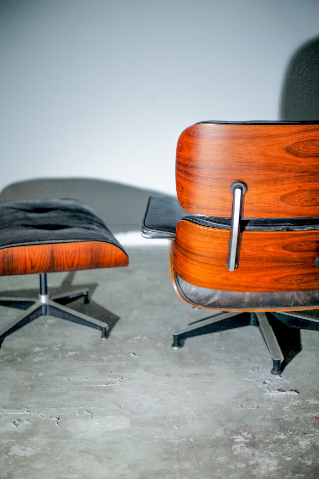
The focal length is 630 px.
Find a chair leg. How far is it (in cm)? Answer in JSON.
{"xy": [211, 325], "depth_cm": 246.4}
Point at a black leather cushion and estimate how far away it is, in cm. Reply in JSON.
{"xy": [161, 218], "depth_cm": 225.8}
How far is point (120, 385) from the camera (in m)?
2.247
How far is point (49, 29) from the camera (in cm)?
345.5
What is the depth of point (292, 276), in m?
2.090
